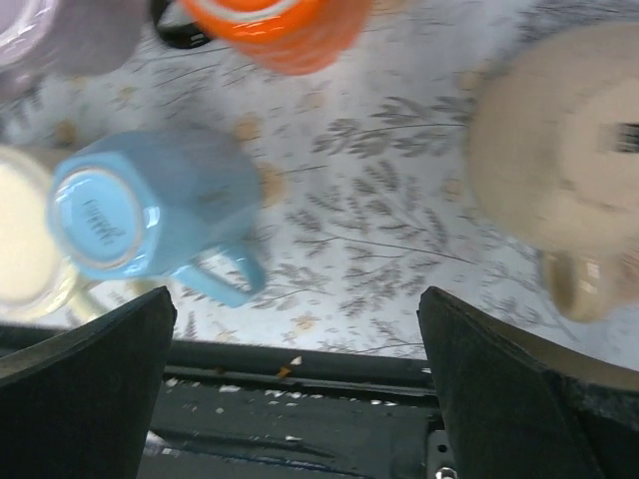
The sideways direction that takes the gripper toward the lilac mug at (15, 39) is left.
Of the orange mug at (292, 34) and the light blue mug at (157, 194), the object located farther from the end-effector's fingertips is the orange mug.
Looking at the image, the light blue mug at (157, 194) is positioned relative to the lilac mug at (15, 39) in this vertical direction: down.
